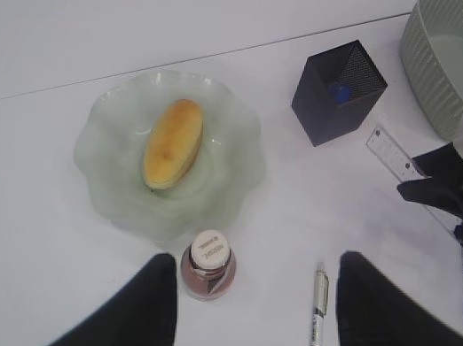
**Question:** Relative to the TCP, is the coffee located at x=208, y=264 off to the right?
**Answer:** Nope.

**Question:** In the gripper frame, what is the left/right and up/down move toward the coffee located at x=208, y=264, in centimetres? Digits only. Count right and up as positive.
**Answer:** -3.7, -12.8

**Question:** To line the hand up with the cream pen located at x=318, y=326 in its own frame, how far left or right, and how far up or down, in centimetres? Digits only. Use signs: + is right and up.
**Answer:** 7.4, -27.0

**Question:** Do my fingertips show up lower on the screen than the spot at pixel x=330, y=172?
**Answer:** Yep.

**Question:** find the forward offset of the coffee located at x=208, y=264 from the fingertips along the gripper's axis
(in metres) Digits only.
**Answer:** 0.204

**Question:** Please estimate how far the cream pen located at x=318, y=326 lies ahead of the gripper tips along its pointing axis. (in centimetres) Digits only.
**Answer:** 29.8

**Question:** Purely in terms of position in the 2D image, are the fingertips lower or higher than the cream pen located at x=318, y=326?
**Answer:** Higher.

